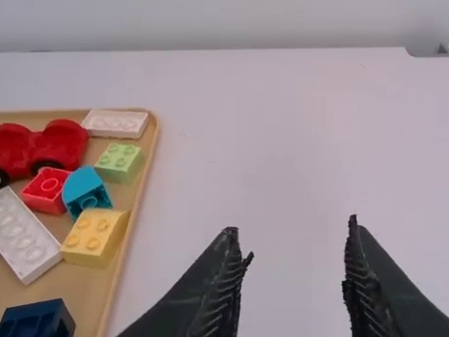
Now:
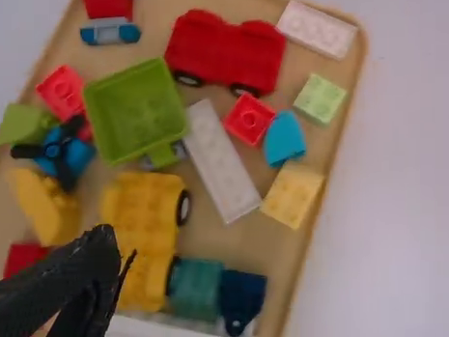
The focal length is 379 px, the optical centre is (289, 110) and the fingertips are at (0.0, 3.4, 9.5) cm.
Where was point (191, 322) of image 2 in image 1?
out of view
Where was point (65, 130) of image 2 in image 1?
out of view
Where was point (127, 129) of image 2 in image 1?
out of view
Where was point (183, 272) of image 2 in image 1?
out of view
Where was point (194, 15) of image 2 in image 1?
[0, 128]
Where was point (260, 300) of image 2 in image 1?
[53, 320]
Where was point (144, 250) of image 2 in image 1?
out of view
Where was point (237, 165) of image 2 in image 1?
[36, 228]
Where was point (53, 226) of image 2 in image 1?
out of view
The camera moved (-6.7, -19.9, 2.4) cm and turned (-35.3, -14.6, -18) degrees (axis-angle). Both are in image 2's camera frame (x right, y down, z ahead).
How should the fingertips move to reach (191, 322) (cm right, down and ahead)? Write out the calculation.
Same point in image 1: out of view, so can't triangulate
Estimated depth ≈ 25.5 cm
Right of the camera ≈ -6.7 cm
Down from the camera ≈ 14.4 cm
Offset = (right, down, depth) - fingertips = (-6.7, 14.4, 25.5) - (0.0, 3.4, 9.5) = (-6.7, 11.0, 16.0) cm
Is that point where the fingertips would close? no
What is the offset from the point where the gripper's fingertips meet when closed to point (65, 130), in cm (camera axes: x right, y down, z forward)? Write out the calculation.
Same point in image 1: out of view, so can't triangulate
Estimated depth ≈ 29.2 cm
Right of the camera ≈ -17.5 cm
Down from the camera ≈ 1.6 cm
Offset = (right, down, depth) - fingertips = (-17.5, 1.6, 29.2) - (0.0, 3.4, 9.5) = (-17.5, -1.8, 19.7) cm
Is that point where the fingertips would close? no
